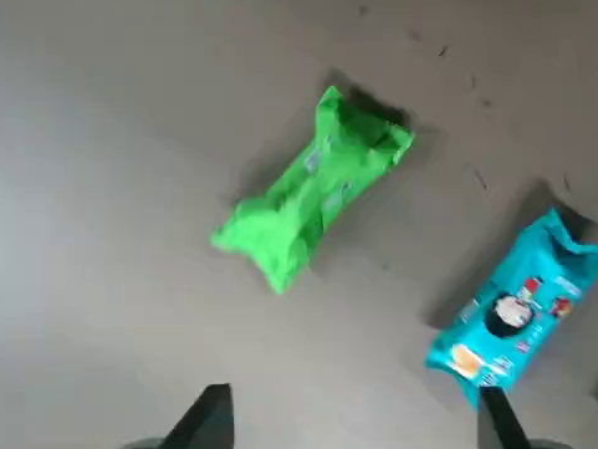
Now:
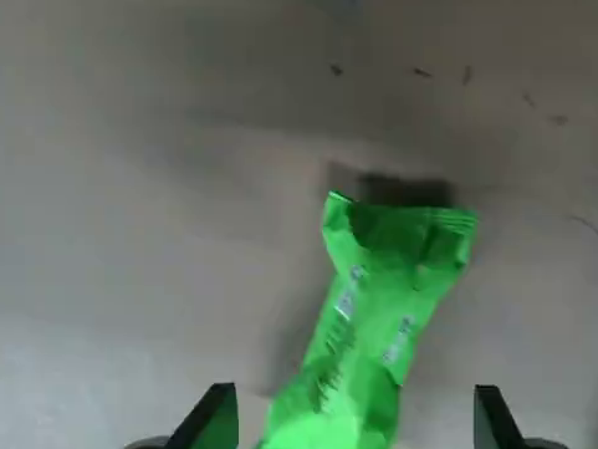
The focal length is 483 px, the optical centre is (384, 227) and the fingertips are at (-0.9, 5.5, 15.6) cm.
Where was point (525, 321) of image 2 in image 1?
[417, 218]
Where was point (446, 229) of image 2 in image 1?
[393, 138]
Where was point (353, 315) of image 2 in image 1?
[319, 163]
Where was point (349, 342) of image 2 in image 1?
[313, 174]
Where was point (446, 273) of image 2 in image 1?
[384, 162]
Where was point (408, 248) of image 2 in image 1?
[367, 138]
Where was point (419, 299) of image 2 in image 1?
[361, 171]
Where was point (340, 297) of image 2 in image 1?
[310, 154]
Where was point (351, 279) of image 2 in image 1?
[326, 141]
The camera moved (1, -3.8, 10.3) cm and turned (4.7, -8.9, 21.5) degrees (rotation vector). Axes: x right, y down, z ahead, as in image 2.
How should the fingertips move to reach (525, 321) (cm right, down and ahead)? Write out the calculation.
Match in image 1: (417, 218)
Lens distortion: small
Without the rotation = (417, 218) rotated by (-4.7, 8.9, -21.5) degrees = (494, 231)
Shift in y = 231 - 321 = -90 px
Pixels from centre = 231 - 227 = 4 px
Depth = (focal length × move down - pixels from centre × move ahead) / shift = (483 × (-3.8) - 4 × 10.3) / (-90) = (-1835.4 - 41.2) / (-90) = -1876.6 / (-90) = 20.9 cm
Right of the camera = (x - centre x) × depth / focal length = (525 - 384) × 20.9 / 483 = 6.1 cm
Down from the camera = (y - centre y) × depth / focal length = (321 - 227) × 20.9 / 483 = 4.1 cm
From the fingertips = (right, down, depth) - fingertips = (6.1, 4.1, 20.9) - (-0.9, 5.5, 15.6) = (7.0, -1.4, 5.3) cm
Would closing now pinch that exact spot? no
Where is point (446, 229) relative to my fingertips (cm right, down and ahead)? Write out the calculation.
Match in image 1: (393, 138)
Lens distortion: small
Without the rotation = (393, 138) rotated by (-4.7, 8.9, -21.5) degrees = (440, 166)
Shift in y = 166 - 229 = -63 px
Pixels from centre = 166 - 227 = -61 px
Depth = (focal length × move down - pixels from centre × move ahead) / shift = (483 × (-3.8) - (-61) × 10.3) / (-63) = (-1835.4 - (-628.3)) / (-63) = -1207.1 / (-63) = 19.2 cm
Right of the camera = (x - centre x) × depth / focal length = (446 - 384) × 19.2 / 483 = 2.5 cm
Down from the camera = (y - centre y) × depth / focal length = (229 - 227) × 19.2 / 483 = 0.1 cm
From the fingertips = (right, down, depth) - fingertips = (2.5, 0.1, 19.2) - (-0.9, 5.5, 15.6) = (3.4, -5.4, 3.6) cm
Would closing now pinch that exact spot? no
